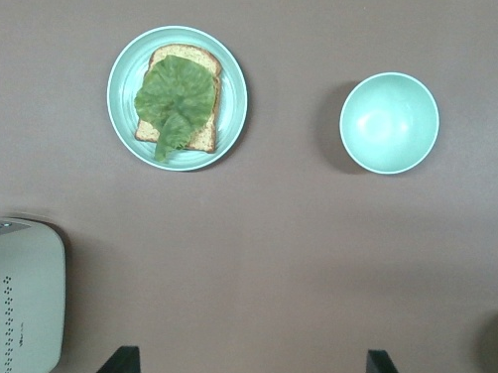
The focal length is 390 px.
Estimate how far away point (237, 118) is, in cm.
55.7
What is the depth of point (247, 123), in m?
0.574
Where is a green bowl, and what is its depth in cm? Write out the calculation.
Location: (390, 121)
Edge pixels: (353, 159), (425, 87)
Span in pixels = sqrt((425 - 353)^2 + (159 - 87)^2) = 102 px
True span: about 13.5 cm
Depth = focal length * true span / span in pixels = 390 * 13.5 / 102 = 51.6 cm
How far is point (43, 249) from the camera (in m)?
0.532
